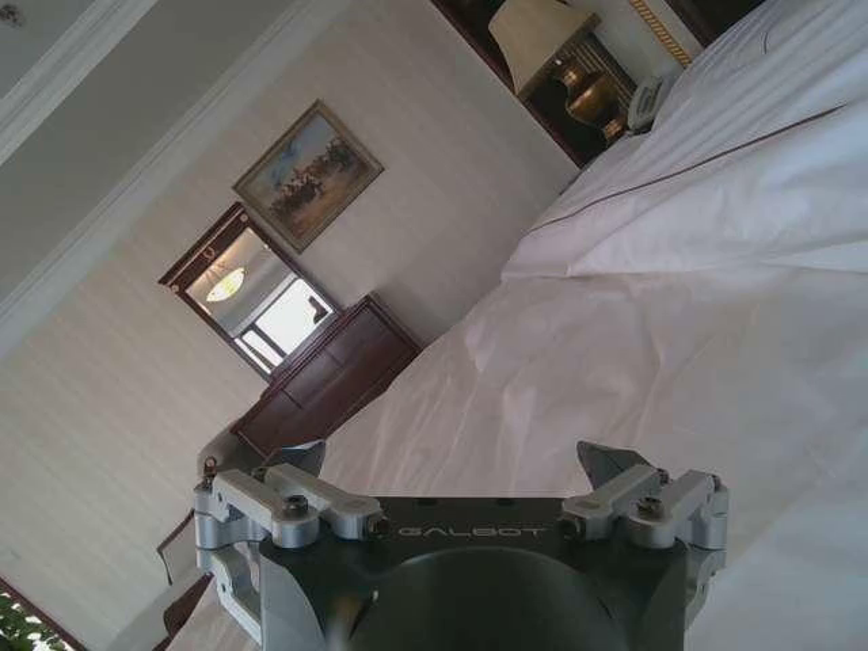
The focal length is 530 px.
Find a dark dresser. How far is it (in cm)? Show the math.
Location: (350, 360)
Edges: (253, 446), (396, 322)
Apparent size = sqrt((396 - 253)**2 + (446 - 322)**2) = 189 px
True size ~ 114.7 cm
Distance = focal length * true size / apparent size = 530 * 114.7 / 189 = 321.6 cm
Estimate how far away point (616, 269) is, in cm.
81.1
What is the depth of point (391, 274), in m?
3.594
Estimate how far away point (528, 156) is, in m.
3.536
